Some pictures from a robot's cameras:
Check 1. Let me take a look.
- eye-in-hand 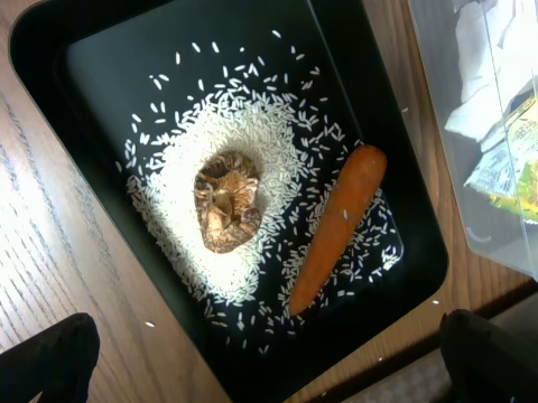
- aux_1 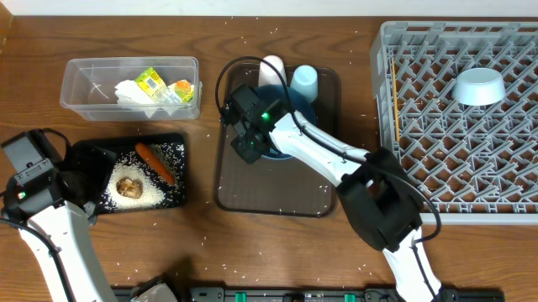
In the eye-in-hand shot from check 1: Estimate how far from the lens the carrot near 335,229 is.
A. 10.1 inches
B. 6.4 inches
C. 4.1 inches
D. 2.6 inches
A. 10.1 inches
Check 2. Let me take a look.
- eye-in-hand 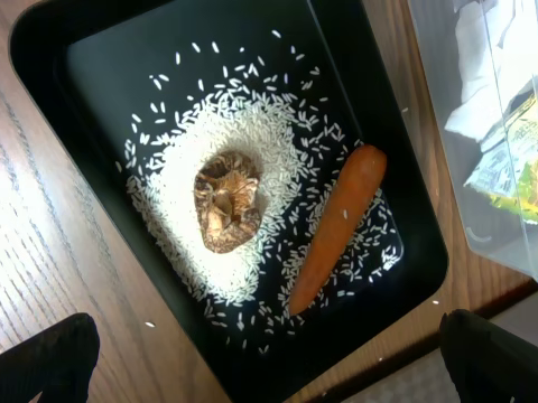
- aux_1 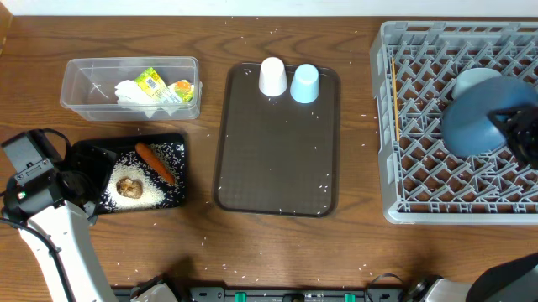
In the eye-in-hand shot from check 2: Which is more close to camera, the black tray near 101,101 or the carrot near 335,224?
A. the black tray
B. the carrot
A. the black tray
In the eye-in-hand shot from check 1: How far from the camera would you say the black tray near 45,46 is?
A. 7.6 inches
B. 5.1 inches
A. 7.6 inches
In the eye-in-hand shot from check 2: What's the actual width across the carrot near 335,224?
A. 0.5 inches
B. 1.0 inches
B. 1.0 inches
